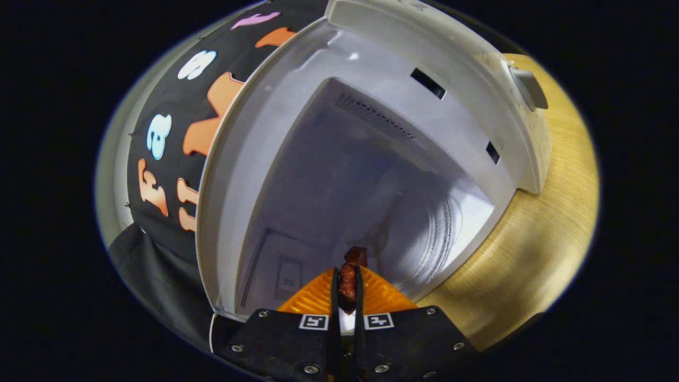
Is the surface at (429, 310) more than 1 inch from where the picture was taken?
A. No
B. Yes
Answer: B.
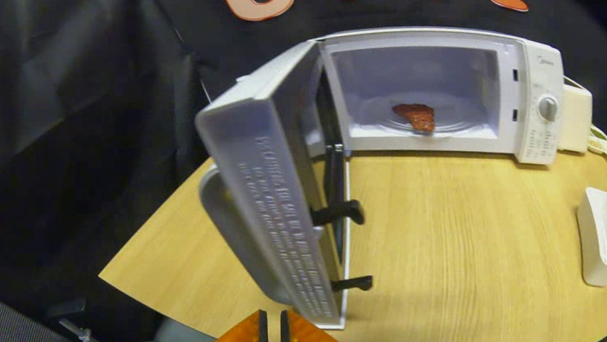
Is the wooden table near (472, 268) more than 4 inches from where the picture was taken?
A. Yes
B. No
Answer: A.
